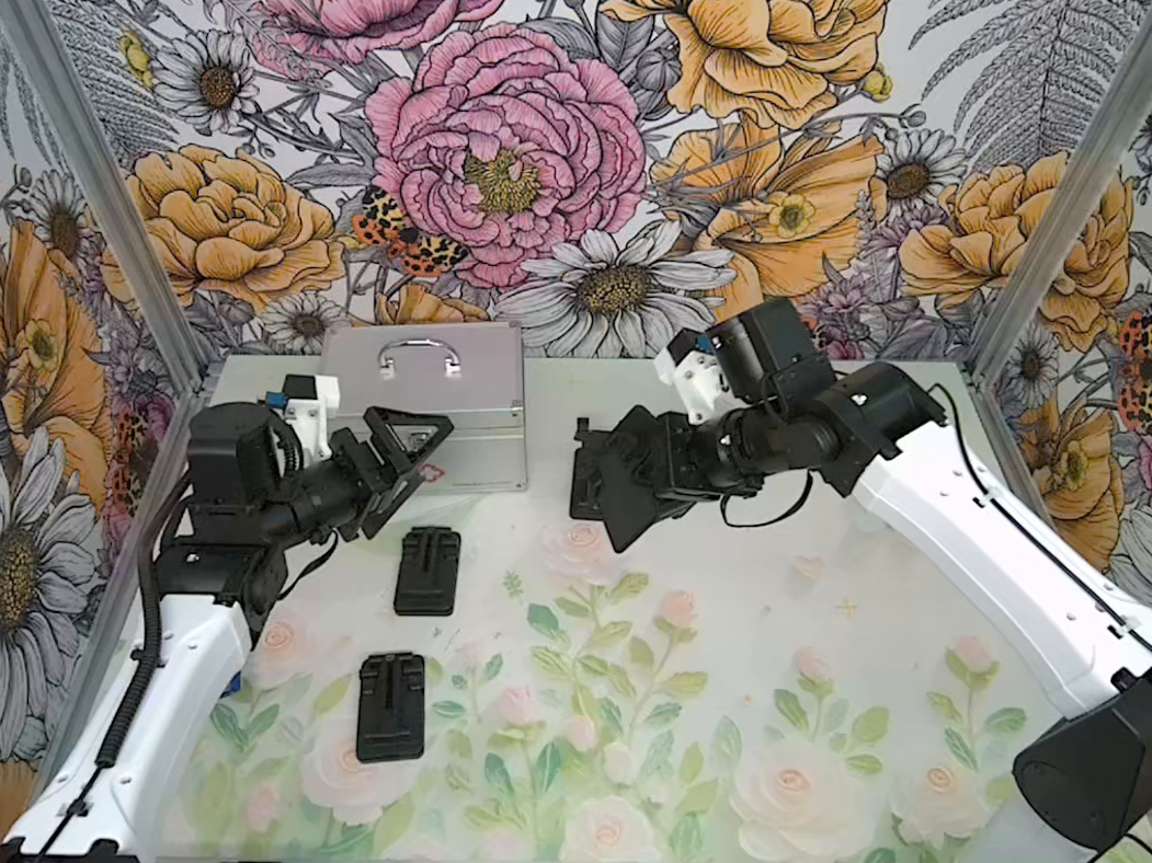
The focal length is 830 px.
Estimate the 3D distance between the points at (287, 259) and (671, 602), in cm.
68.4
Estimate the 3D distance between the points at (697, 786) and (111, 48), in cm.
101.1
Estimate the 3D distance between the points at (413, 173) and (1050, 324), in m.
0.867
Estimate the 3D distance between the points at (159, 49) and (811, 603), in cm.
97.4
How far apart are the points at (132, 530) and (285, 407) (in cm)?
53.0
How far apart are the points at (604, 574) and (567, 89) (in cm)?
57.4
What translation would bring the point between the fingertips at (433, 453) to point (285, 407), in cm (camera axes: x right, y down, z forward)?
-12.1, -4.1, -5.2
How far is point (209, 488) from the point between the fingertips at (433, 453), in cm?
22.3
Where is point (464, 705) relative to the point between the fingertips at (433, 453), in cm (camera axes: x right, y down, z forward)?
1.4, 27.7, 13.2
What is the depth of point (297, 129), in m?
0.990
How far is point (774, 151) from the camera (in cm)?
101.3
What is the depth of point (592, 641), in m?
0.961
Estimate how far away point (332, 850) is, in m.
0.817
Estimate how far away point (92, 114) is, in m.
0.967
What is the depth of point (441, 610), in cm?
98.6
